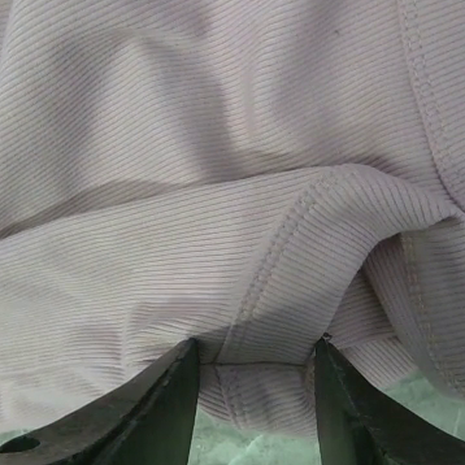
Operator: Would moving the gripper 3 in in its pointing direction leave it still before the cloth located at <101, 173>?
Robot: No
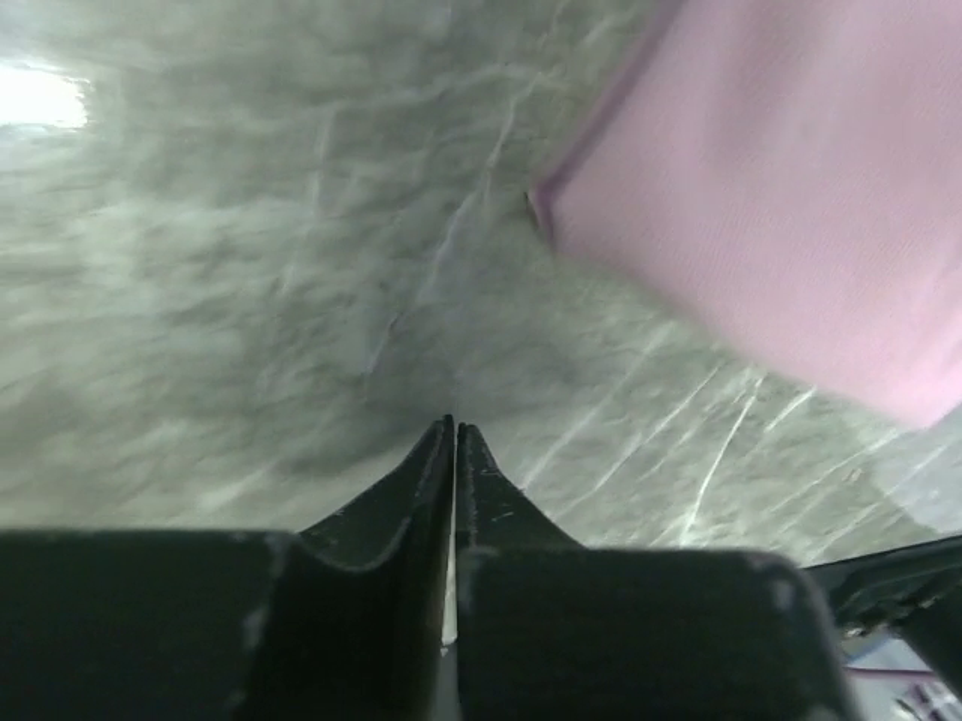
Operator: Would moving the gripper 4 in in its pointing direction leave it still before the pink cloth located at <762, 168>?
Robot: No
